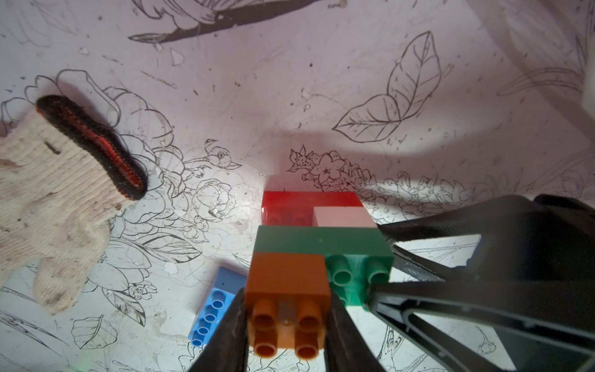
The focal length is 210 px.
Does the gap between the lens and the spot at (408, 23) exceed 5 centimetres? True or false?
true
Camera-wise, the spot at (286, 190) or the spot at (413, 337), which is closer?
spot at (413, 337)
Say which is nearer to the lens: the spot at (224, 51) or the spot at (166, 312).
spot at (224, 51)
